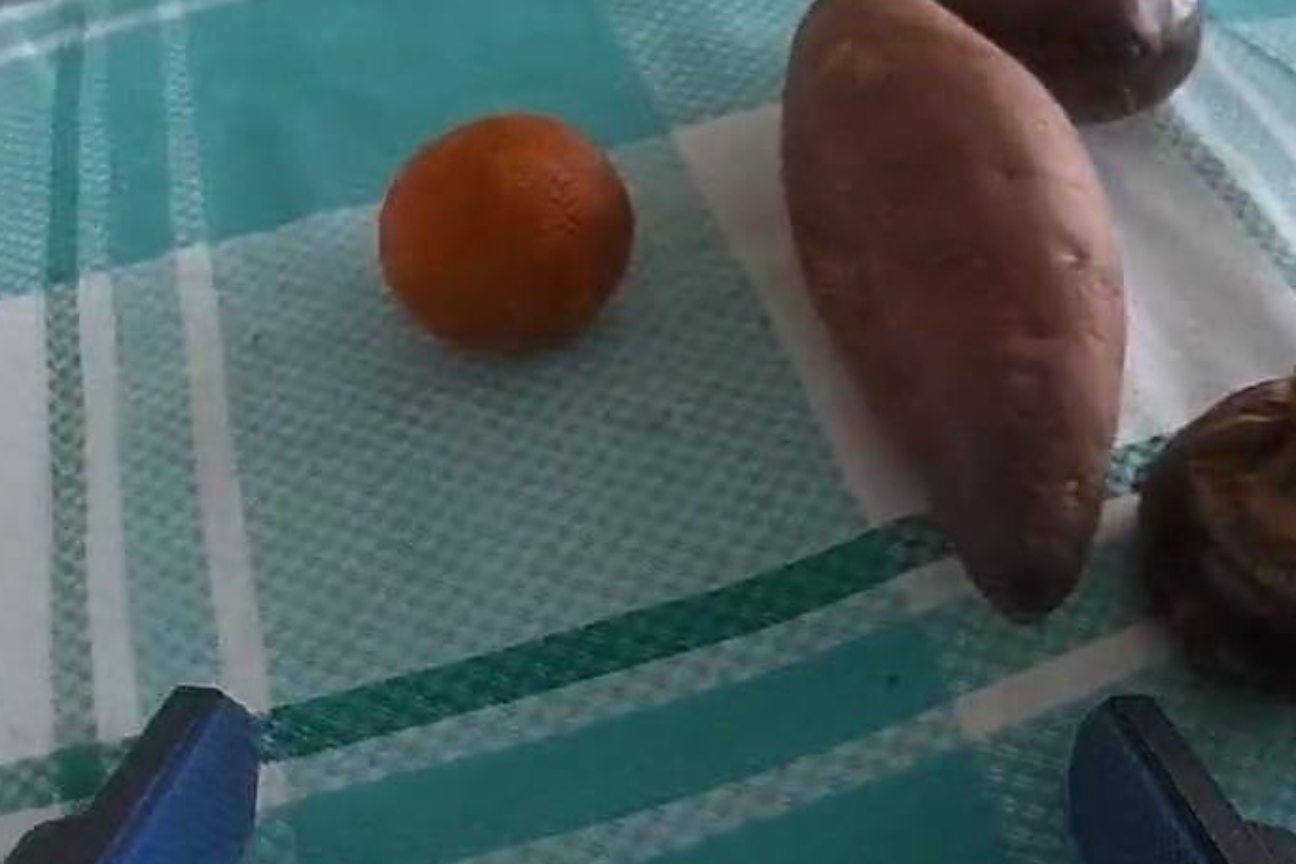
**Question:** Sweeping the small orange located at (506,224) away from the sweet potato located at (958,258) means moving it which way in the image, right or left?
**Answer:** left

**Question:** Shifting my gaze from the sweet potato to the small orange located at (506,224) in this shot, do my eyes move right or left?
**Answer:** left

